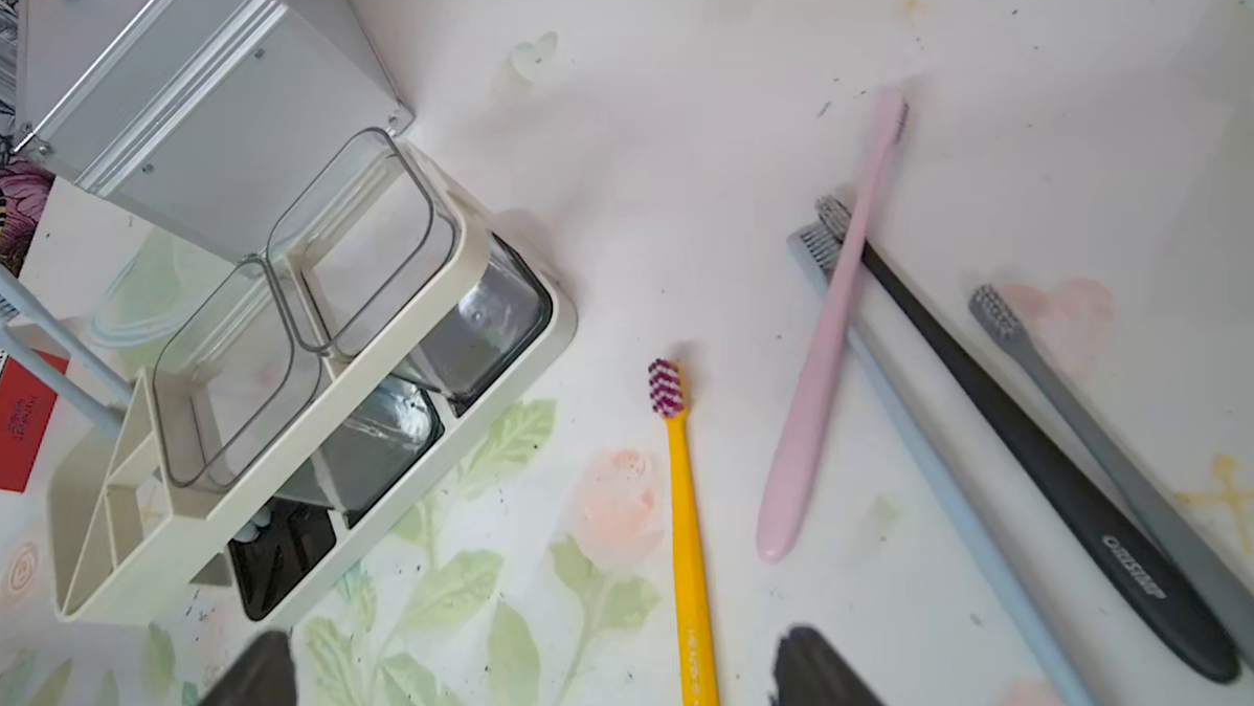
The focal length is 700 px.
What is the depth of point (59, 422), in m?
0.558
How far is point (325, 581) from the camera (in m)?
0.362
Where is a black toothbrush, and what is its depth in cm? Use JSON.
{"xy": [1113, 539], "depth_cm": 21.8}
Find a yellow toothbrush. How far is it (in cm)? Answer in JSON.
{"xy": [667, 382], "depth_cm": 29.8}
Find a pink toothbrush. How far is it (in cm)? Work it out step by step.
Location: (792, 475)
Edge pixels: (769, 562), (893, 90)
Span in the image = √((893 - 769)² + (562 - 90)²) = 488 px
True span ≈ 19.6 cm
Distance from the camera = focal length × true span / span in the image = 700 × 19.6 / 488 = 28.1 cm
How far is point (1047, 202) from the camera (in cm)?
26.8
